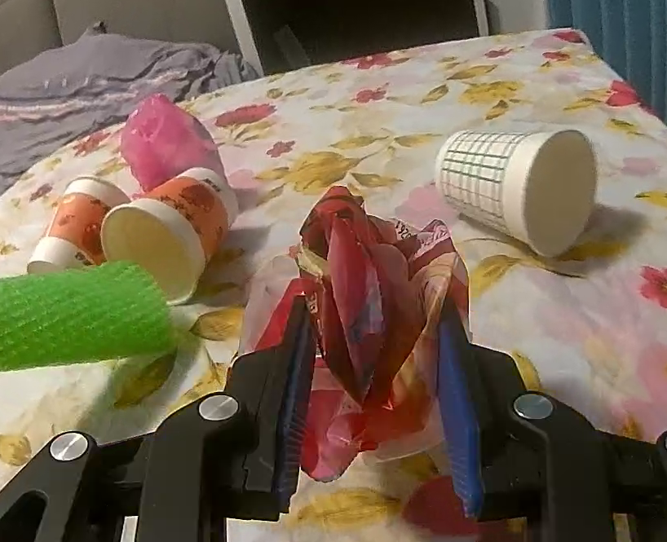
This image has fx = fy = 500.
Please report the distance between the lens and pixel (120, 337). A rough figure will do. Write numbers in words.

Twenty-five centimetres

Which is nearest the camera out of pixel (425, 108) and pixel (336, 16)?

Pixel (425, 108)

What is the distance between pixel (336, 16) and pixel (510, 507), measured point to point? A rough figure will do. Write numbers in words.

One hundred seventy-three centimetres

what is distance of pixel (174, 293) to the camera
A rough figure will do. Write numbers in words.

Thirty-one centimetres

